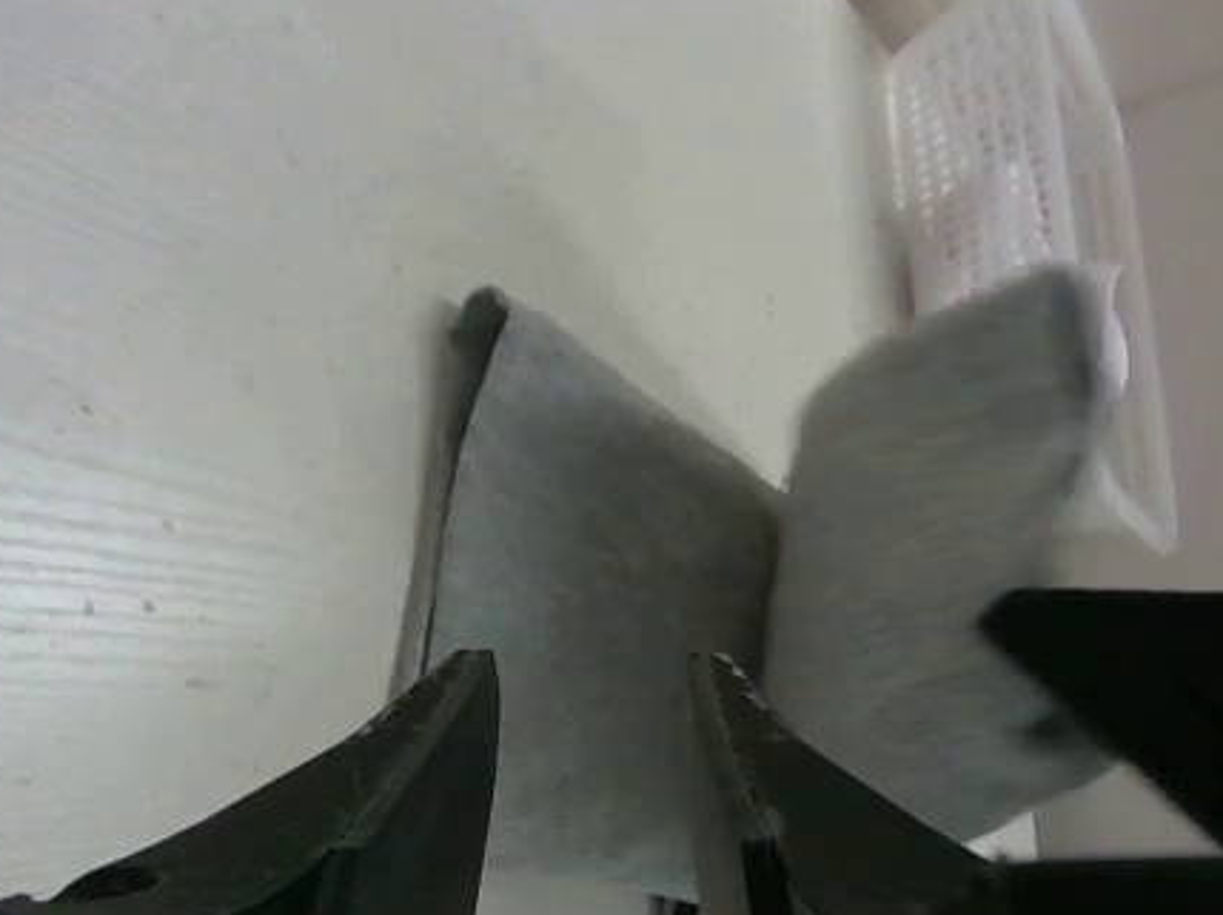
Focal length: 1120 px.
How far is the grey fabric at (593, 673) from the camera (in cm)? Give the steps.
Actual span ≈ 16.3 cm
Edges: (575, 873), (621, 380)
Apparent span = √((621 − 575)² + (873 − 380)²) = 495 px
Distance from the camera = focal length × actual span / apparent span = 1120 × 16.3 / 495 = 36.9 cm
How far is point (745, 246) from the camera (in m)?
0.505
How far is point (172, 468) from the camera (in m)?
0.250
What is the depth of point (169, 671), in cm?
24.2
